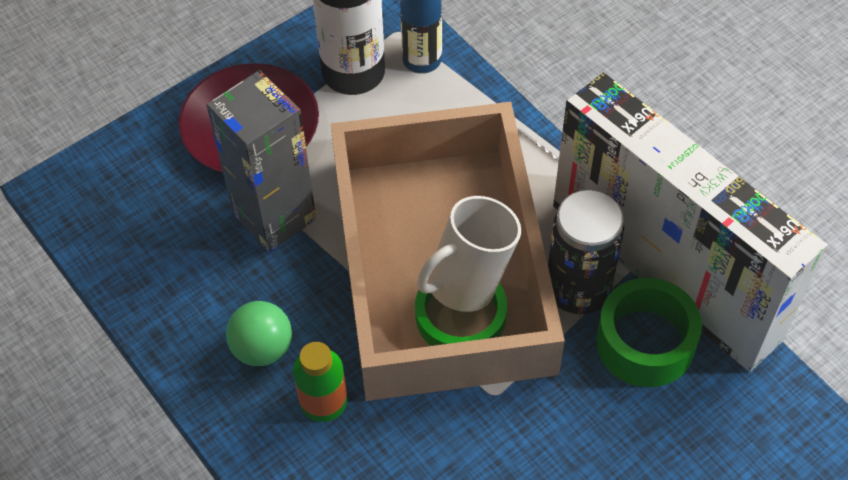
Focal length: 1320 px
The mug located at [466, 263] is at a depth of 4.3 feet.
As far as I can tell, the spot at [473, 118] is 4.8 feet from the camera.
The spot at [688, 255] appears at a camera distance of 4.3 feet.
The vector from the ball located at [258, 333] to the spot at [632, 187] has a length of 1.3 feet.
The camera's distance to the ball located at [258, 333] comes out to 4.3 feet.
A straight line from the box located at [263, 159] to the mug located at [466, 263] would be 0.7 feet long.
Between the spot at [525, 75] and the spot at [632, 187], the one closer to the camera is the spot at [632, 187].
